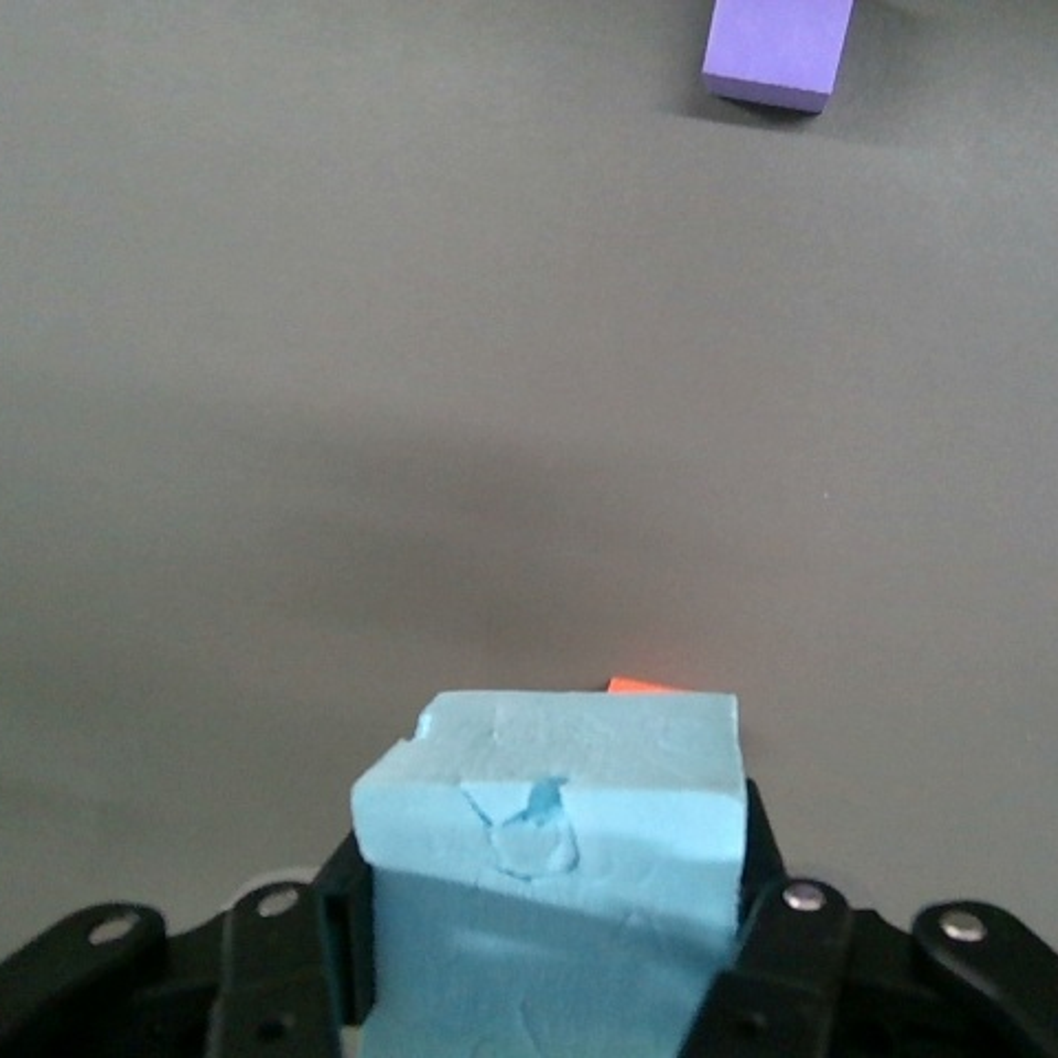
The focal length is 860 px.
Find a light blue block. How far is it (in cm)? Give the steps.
Pixel: (549, 838)
Edges: (375, 875), (739, 875)
Span in pixels = 739 − 375 = 364 px
Actual span ≈ 5.6 cm
Distance from the camera = focal length × actual span ÷ span in pixels = 860 × 5.6 ÷ 364 = 13.2 cm
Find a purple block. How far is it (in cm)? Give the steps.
Pixel: (774, 49)
Edges: (711, 35), (839, 58)
Span in pixels = √((839 − 711)² + (58 − 35)²) = 130 px
Actual span ≈ 6.0 cm
Distance from the camera = focal length × actual span ÷ span in pixels = 860 × 6.0 ÷ 130 = 39.7 cm
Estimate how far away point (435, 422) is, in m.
0.54
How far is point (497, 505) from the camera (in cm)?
54.6
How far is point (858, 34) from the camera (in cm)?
43.6
